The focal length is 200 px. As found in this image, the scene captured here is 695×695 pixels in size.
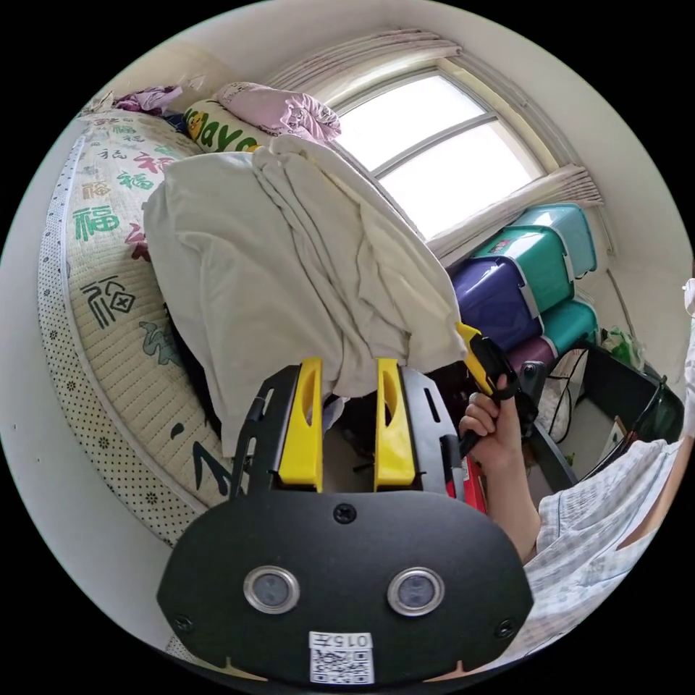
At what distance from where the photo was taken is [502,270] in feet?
2.34

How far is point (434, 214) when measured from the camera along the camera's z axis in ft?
4.52

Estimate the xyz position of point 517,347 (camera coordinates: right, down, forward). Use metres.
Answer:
(0.855, -0.035, 0.830)

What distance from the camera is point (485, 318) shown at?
2.664ft

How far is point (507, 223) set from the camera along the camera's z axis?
98.2 centimetres

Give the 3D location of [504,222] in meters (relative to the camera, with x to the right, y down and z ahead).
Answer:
(1.074, -0.911, 0.986)

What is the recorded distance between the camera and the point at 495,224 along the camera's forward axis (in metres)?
1.01

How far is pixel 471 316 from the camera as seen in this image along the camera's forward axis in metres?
0.83

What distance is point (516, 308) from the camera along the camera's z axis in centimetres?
74.3

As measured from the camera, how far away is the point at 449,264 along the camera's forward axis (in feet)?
3.61

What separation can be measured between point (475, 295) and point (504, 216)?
0.88 m

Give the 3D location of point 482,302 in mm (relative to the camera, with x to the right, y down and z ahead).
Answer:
(603, -231, 793)

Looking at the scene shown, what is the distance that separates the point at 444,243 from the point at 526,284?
597 mm

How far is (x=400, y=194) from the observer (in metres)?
1.37

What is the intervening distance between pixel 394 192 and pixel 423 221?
0.35m
